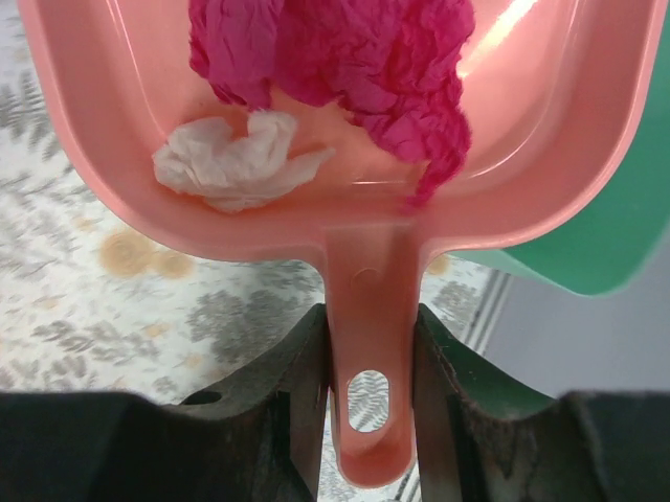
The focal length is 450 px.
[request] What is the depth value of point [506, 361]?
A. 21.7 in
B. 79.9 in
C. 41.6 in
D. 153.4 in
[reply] A
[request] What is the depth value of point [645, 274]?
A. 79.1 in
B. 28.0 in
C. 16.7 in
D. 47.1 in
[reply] C
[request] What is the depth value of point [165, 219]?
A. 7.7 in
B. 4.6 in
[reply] B
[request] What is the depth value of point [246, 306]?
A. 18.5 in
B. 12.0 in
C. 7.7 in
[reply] A
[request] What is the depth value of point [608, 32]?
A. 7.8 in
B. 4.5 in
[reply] B
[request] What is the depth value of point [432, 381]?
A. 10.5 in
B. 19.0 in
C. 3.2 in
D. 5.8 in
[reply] C
